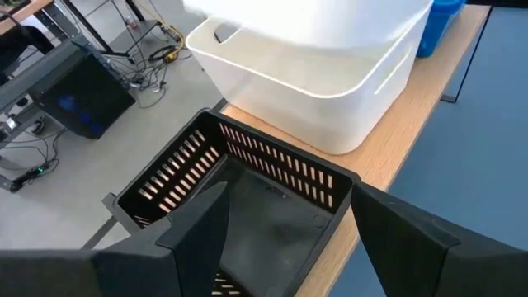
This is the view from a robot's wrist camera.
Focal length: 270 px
The white basket at (331, 101) sits 17 cm from the camera.
The blue basket at (433, 34) sits 25 cm from the camera.
The black basket at (289, 188) sits 22 cm from the camera.
As shown by the wrist cam, the gripper reaches the blue basket at (433, 34) in aim by moving up.
The sideways correction needed to align the end effector with the white basket at (331, 101) is 3 cm to the right.
Pointing the TCP at the white basket at (331, 101) means moving it in the image up.
